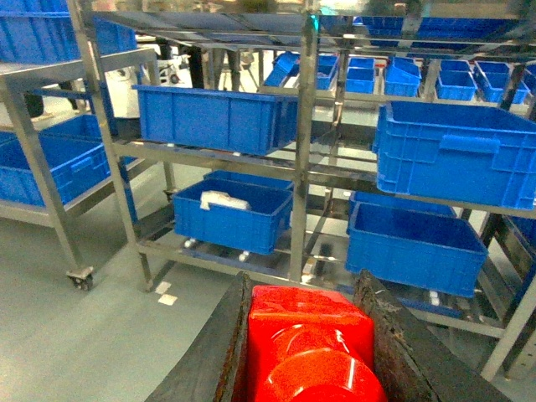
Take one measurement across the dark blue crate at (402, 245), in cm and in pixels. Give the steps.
Actual size ≈ 41.1 cm
Edges: (350, 235), (484, 262)
Size in pixels = sqrt((484 - 350)^2 + (262 - 235)^2) = 137 px
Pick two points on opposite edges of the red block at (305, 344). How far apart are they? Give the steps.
Actual size ≈ 2.9 cm
Edges: (248, 344), (373, 344)
Size in pixels = 373 - 248 = 125 px
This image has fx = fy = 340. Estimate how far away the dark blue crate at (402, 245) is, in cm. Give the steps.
Depth = focal length * actual size / size in pixels = 340 * 41.1 / 137 = 102.0 cm
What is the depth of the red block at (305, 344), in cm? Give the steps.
Depth = focal length * actual size / size in pixels = 340 * 2.9 / 125 = 7.9 cm
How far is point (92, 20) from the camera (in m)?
0.951
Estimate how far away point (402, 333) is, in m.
0.078
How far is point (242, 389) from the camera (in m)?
0.073
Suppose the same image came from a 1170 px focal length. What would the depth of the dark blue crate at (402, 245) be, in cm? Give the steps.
Depth = focal length * actual size / size in pixels = 1170 * 41.1 / 137 = 351.0 cm
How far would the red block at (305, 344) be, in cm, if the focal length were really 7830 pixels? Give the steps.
Depth = focal length * actual size / size in pixels = 7830 * 2.9 / 125 = 181.7 cm
